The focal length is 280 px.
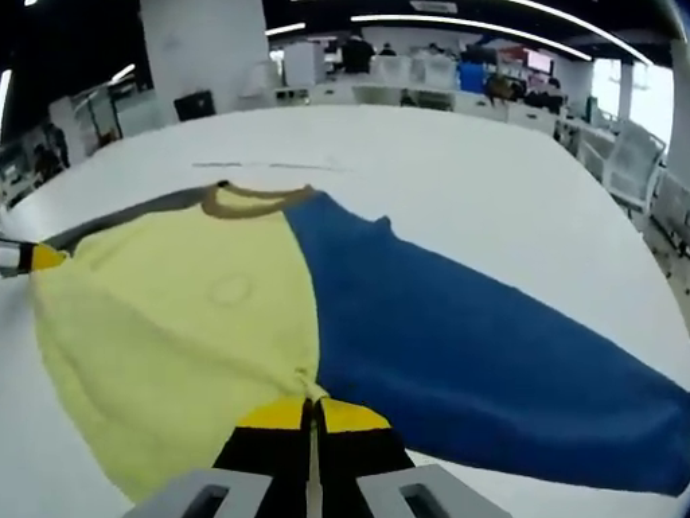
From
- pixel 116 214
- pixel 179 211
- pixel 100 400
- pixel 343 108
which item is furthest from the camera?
pixel 343 108

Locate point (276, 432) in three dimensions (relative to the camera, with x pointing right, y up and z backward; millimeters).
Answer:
(-21, -56, -78)

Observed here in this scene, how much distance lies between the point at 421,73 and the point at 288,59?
1.101 meters

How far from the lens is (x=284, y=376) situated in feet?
0.410

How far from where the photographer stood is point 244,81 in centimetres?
249.2

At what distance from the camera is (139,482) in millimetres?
75

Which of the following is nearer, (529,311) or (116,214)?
(529,311)

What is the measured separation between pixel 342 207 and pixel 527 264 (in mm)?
173

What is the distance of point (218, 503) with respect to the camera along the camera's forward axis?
4.5cm

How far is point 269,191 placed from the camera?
1.003 ft

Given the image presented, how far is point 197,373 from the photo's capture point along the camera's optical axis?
0.125 meters

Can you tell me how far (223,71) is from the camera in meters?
2.253

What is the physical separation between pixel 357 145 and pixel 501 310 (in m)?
0.368

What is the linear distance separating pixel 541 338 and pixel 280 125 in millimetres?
679

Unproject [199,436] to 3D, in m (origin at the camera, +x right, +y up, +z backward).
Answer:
(-0.064, -0.080, -0.098)

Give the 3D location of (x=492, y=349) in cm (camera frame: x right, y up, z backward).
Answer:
(8.1, -4.7, -13.4)

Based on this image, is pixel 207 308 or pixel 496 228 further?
pixel 496 228

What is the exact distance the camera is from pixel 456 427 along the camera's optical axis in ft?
0.342

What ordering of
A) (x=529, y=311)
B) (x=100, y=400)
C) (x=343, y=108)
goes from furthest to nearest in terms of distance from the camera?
(x=343, y=108)
(x=529, y=311)
(x=100, y=400)

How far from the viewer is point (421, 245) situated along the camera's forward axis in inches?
8.60

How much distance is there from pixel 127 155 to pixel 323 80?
2014mm

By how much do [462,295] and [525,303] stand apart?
4.7 cm

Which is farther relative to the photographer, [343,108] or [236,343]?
[343,108]
